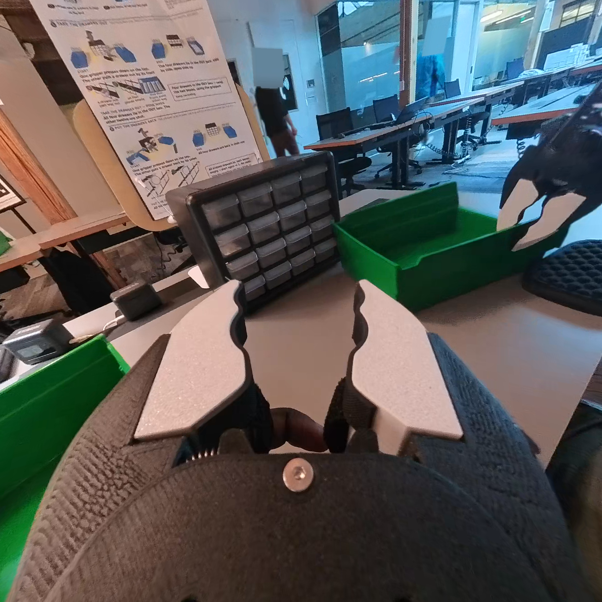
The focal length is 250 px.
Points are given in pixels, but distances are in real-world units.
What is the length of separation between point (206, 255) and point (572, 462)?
498mm

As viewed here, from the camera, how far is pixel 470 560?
0.129 feet

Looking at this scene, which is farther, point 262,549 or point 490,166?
point 490,166

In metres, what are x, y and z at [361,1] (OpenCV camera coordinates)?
(1.026, -5.046, 4.250)

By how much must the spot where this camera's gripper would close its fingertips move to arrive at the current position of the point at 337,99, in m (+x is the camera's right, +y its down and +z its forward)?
(0.728, -3.965, 4.840)

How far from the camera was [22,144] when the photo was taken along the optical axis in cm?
182.2

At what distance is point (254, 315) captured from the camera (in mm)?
461

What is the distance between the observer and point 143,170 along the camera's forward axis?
490mm

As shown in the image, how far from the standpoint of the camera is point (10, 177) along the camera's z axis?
6.622 feet

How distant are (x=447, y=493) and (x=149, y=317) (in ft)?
1.955

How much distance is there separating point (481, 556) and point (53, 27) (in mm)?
732

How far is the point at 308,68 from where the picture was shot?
186.89 inches

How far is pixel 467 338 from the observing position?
0.320 m

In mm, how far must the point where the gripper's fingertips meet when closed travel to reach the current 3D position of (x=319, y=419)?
191

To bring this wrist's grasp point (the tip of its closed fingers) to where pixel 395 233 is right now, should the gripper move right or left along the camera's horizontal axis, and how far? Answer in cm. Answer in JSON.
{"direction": "right", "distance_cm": 19.7}

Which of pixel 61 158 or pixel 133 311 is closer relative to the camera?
pixel 133 311

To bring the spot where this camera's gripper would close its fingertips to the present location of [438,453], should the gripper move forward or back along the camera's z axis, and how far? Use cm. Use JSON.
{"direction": "back", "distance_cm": 8.7}

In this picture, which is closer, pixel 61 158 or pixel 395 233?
pixel 395 233

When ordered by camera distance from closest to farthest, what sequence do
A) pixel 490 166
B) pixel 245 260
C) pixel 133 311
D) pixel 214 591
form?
pixel 214 591
pixel 245 260
pixel 133 311
pixel 490 166

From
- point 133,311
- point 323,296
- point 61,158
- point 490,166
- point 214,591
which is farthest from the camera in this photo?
point 61,158

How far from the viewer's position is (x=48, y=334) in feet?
1.502

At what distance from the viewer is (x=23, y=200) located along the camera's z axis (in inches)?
77.72

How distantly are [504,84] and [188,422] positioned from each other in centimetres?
616.2

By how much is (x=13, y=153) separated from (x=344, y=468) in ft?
9.499

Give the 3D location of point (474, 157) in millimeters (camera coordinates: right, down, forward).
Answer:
(2571, -2124, 3748)

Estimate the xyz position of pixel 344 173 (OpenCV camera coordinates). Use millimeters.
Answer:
(529, -1541, 3053)

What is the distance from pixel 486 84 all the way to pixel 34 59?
8.437m
